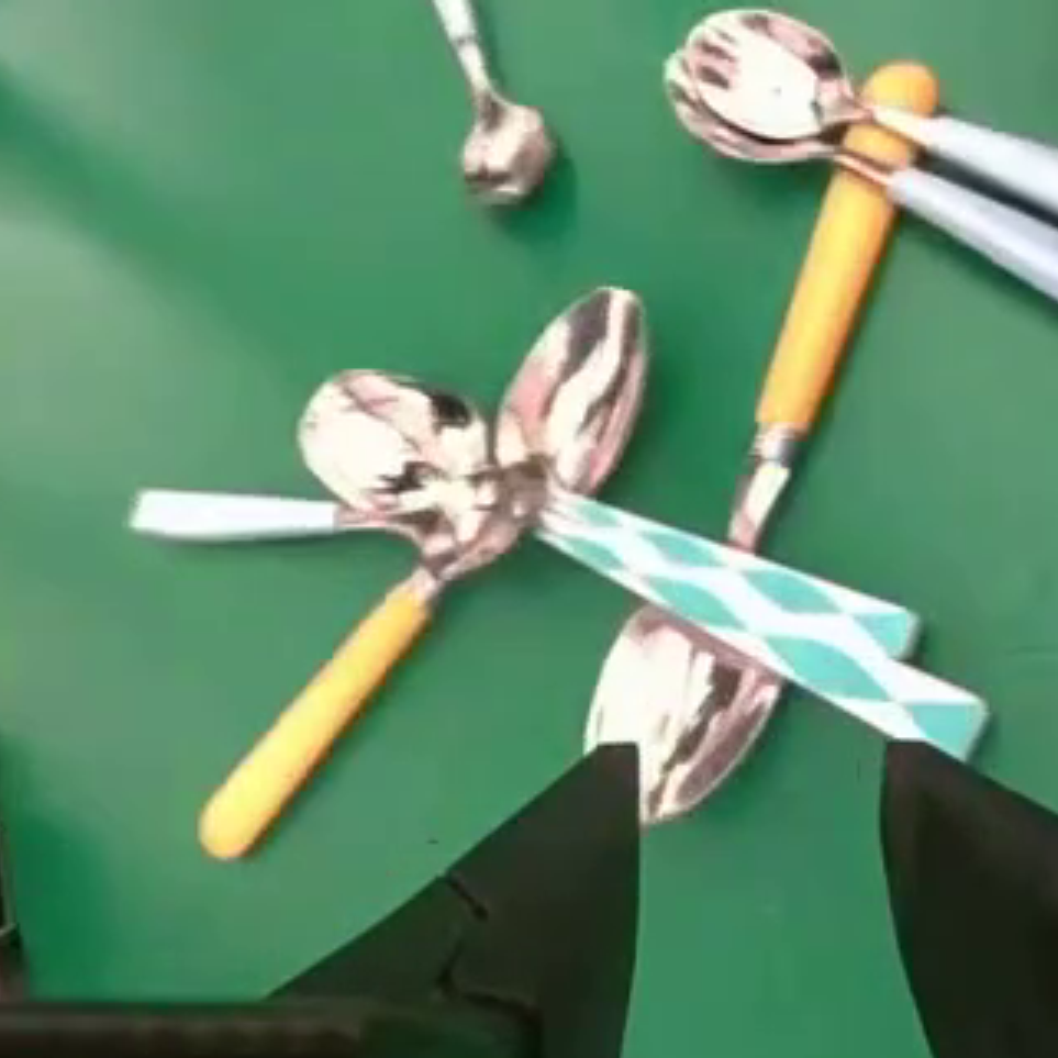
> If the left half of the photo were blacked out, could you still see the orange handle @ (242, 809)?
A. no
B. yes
A
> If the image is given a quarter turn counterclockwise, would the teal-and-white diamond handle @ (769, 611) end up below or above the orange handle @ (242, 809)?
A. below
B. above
B
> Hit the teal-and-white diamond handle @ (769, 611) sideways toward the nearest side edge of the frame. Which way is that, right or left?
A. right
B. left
A
